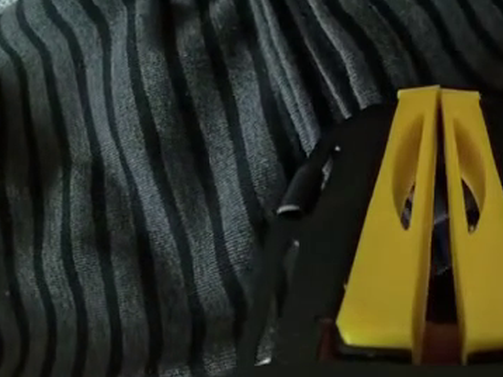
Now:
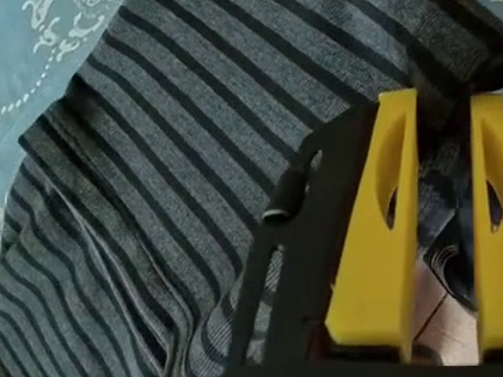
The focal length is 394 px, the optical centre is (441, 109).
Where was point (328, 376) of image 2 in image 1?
on the gripper
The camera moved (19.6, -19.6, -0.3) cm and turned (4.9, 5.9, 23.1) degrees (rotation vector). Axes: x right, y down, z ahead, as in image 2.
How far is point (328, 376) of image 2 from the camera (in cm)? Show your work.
In image 1: it moves with the camera, so can't triangulate
Depth ~ 5.0 cm
